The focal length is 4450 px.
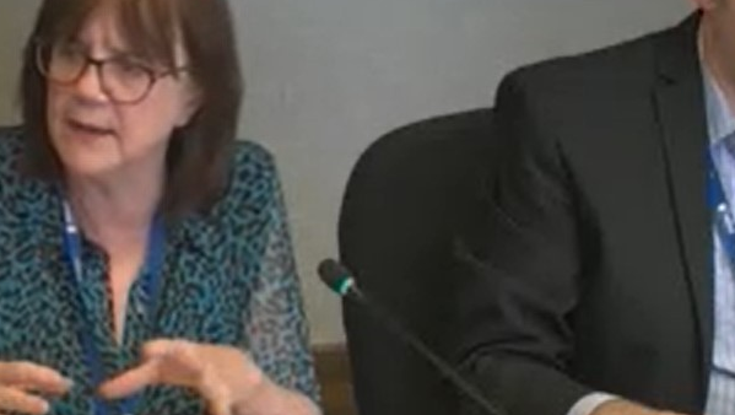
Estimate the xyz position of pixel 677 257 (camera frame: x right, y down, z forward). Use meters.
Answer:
(0.36, 0.06, 5.13)

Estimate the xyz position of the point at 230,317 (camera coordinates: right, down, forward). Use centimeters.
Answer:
(-15, 12, 487)

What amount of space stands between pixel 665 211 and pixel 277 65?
1895 mm

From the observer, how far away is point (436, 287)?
5191mm

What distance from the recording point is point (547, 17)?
7.14 m

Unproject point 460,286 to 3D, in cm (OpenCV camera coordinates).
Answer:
(11, 9, 513)

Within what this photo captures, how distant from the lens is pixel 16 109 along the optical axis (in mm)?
4892

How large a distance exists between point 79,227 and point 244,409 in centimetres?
40

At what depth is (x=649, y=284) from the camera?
513 cm

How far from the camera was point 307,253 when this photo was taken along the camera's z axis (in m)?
7.13

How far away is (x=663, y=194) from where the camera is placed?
203 inches

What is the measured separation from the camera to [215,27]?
15.7 feet

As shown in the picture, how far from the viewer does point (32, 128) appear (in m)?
4.77

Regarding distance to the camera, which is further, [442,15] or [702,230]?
[442,15]

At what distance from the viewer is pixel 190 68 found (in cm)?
476

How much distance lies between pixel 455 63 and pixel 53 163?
7.93 ft

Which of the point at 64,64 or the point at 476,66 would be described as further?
the point at 476,66

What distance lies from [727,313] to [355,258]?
448mm

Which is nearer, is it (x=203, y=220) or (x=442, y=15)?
(x=203, y=220)

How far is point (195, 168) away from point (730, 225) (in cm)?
68

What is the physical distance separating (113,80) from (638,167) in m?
0.81
